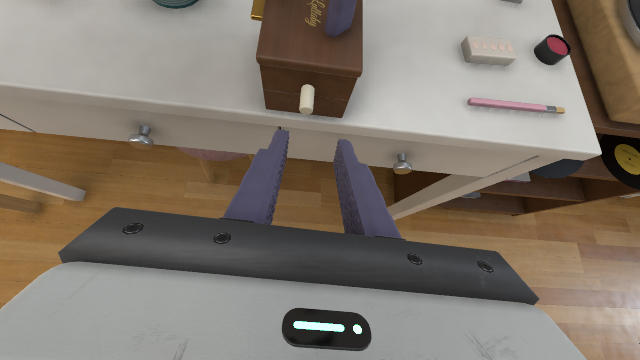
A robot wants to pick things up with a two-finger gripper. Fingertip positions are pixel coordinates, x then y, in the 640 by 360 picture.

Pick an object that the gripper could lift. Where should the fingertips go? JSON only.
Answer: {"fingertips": [[459, 57], [516, 61]]}

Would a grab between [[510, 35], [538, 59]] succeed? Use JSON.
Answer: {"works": false, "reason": "finger_hits_object"}

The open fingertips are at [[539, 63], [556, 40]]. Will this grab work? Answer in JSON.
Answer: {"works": true}

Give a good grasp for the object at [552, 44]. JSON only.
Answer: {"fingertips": [[533, 38], [565, 67]]}

